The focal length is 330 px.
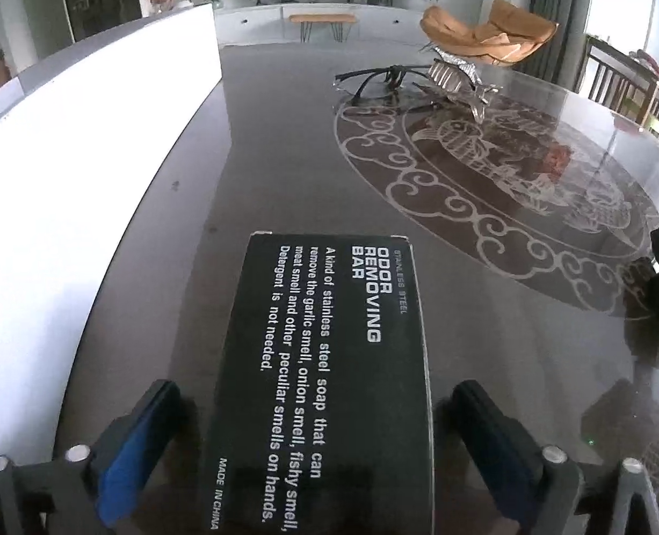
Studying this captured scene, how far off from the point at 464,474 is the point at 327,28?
295.7cm

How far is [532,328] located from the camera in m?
0.14

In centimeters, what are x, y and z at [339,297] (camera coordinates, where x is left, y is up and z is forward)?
(-0.3, -1.0, 11.2)

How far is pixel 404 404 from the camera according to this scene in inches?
3.46

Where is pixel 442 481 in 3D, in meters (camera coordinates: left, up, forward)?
(-0.041, -0.074, 0.094)

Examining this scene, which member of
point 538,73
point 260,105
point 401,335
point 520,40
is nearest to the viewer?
point 401,335

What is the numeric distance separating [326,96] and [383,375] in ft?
0.91

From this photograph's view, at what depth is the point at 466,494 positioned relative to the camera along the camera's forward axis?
3.59 inches

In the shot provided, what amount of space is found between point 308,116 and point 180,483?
266 millimetres

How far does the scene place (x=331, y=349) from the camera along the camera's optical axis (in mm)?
99

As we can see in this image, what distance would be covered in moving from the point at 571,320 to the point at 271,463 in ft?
0.51

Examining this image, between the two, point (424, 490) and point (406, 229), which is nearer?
point (424, 490)

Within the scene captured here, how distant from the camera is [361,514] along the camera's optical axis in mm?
67

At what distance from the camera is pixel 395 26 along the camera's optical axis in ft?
7.18

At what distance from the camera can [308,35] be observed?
7.453ft

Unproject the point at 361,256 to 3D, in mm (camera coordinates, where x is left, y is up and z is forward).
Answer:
(-12, 4, 124)

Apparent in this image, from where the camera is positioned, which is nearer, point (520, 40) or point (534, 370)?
point (534, 370)

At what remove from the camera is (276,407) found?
3.42 inches

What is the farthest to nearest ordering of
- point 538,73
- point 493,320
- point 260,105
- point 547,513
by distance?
1. point 538,73
2. point 260,105
3. point 493,320
4. point 547,513

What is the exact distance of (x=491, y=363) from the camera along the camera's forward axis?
4.93 inches

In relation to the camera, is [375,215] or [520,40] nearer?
[375,215]

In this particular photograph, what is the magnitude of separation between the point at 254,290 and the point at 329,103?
0.752 ft
